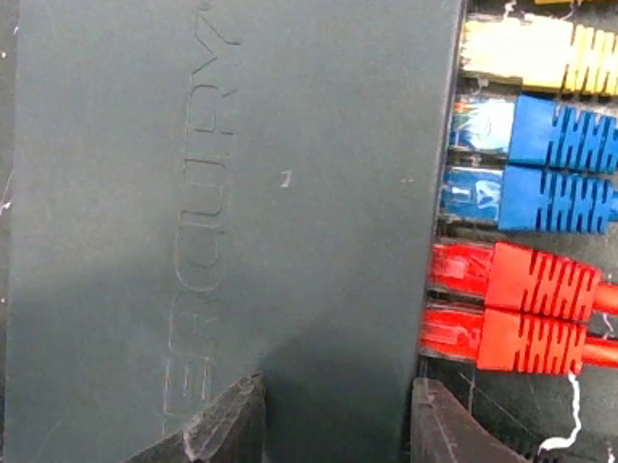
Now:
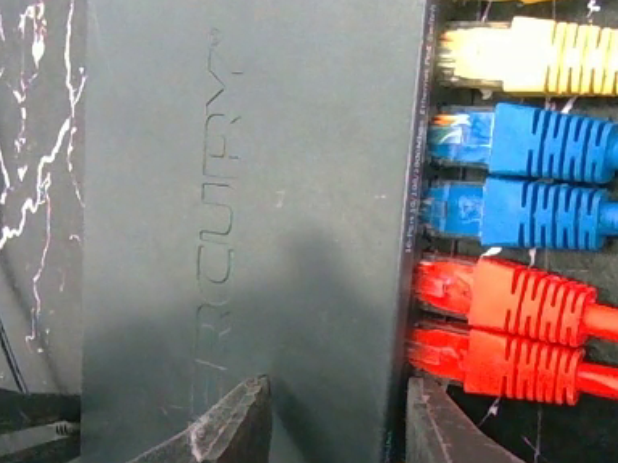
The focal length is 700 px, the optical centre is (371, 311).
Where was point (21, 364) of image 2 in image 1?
out of view
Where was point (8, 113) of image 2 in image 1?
out of view
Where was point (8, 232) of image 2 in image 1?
out of view
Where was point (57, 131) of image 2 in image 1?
out of view
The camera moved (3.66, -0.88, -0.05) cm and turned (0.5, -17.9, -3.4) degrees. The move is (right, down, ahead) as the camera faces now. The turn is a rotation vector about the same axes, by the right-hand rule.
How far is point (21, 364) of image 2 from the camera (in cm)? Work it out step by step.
Match in image 1: out of view, so can't triangulate
Estimated depth ≈ 25.6 cm
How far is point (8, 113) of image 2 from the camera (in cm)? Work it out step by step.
Match in image 1: out of view, so can't triangulate
Estimated depth ≈ 24.3 cm
